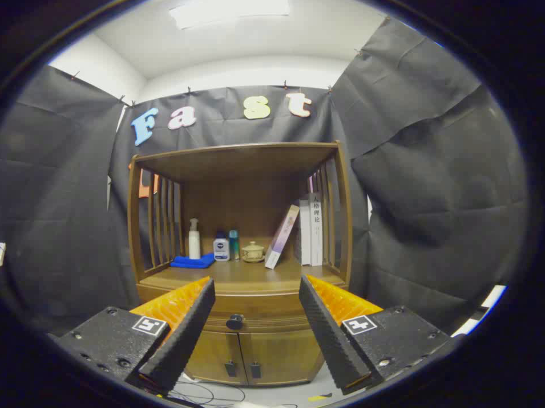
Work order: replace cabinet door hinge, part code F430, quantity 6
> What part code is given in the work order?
F430
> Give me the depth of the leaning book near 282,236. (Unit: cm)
56.5
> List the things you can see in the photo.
Wooden cabinet, bottles, small pot, blue cloth, books, letters, dark sheets, ceiling light, gripper fingers
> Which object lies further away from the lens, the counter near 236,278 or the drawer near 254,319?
counter
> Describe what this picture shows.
Two gripper fingers with orange parts point toward a wooden cabinet holding bottles, a small pot, a blue cloth and books, with dark sheets and colourful letters on the walls behind it.
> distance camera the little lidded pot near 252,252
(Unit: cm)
64.4
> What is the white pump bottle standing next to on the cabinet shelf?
A blue cloth
